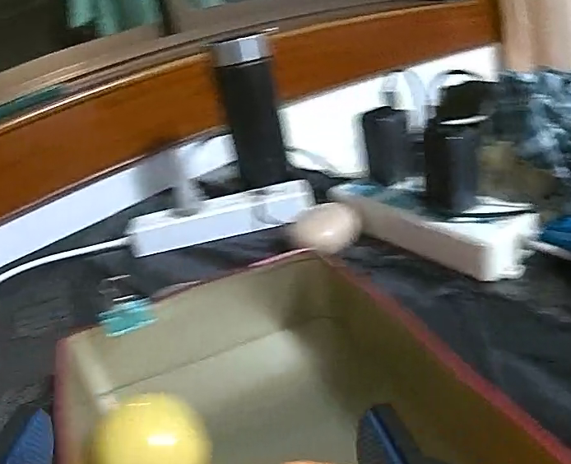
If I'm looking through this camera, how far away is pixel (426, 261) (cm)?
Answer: 40.5 centimeters
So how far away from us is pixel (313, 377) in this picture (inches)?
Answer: 12.1 inches
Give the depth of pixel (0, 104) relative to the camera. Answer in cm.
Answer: 59.6 centimeters
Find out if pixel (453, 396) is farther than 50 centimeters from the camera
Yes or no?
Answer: no
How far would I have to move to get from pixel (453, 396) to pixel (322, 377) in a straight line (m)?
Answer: 0.099 meters
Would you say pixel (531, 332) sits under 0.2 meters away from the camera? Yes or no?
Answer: no
